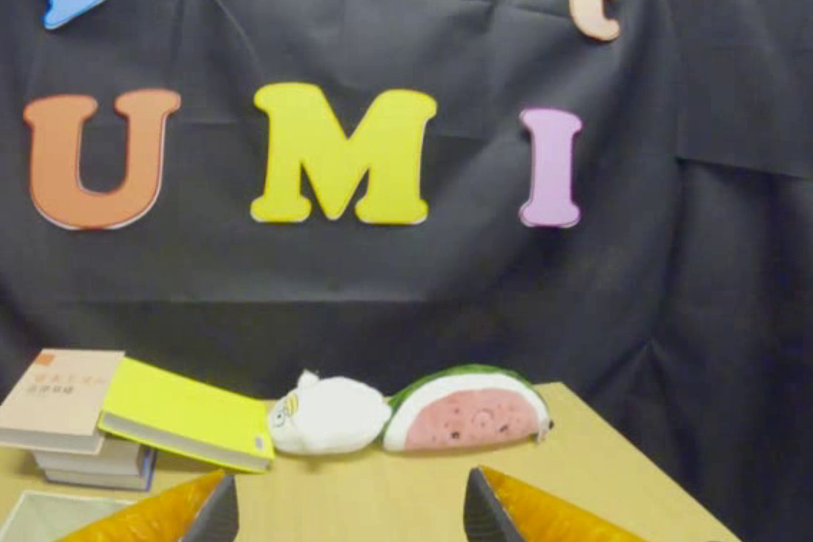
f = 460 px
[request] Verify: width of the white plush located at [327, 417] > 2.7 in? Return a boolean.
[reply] True
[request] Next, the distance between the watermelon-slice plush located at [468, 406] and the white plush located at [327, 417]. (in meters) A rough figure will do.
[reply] ~0.21 m
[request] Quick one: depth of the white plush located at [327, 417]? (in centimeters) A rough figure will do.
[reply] Depth: 63 cm.
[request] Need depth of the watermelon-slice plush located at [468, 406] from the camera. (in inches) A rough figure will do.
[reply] The depth is 26 in.
